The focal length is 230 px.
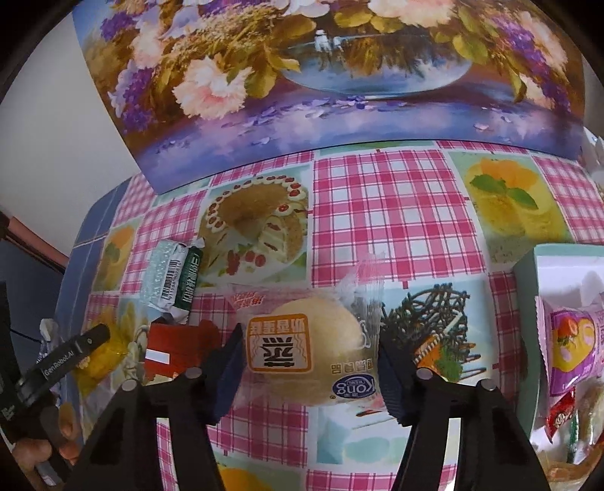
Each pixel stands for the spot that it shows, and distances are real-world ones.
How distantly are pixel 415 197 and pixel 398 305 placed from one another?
0.084m

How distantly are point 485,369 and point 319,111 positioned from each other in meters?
0.235

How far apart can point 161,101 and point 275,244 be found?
204 millimetres

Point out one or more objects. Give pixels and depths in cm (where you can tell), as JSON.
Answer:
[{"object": "pale green box", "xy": [525, 272]}, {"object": "red packet", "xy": [177, 348], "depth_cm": 13.7}, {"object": "green foil packet", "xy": [172, 280], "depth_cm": 16.0}, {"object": "purple packet", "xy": [574, 348]}, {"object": "flower painting", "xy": [321, 94], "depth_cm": 16.0}, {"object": "round pale bun", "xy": [321, 351], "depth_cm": 9.4}]

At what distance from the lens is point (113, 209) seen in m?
0.332

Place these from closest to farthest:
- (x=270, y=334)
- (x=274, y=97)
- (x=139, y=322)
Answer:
1. (x=270, y=334)
2. (x=274, y=97)
3. (x=139, y=322)

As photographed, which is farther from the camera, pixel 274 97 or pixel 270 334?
pixel 274 97

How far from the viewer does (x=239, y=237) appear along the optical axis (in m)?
0.189

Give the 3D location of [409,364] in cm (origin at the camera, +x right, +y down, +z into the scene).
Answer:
(4.1, 3.9, 8.0)

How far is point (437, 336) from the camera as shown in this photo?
118 millimetres

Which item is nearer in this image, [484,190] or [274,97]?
[484,190]

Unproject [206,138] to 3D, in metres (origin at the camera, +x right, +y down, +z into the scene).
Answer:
(-0.105, -0.135, 0.201)

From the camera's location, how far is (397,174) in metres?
0.169

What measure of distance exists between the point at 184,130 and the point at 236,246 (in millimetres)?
149

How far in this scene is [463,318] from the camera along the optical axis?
0.116 metres

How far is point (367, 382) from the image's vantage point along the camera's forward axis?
8.9 cm

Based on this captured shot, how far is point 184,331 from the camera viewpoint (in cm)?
13.9

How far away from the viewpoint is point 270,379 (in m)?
0.098
